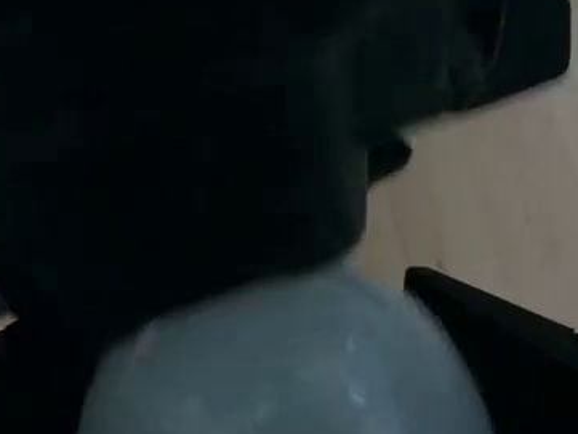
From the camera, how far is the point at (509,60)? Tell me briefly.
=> Roughly 4.6 in from the viewpoint.
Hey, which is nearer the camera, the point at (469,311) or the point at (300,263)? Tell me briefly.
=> The closer one is the point at (300,263).
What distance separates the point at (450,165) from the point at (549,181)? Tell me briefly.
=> Just about 1.9 in.
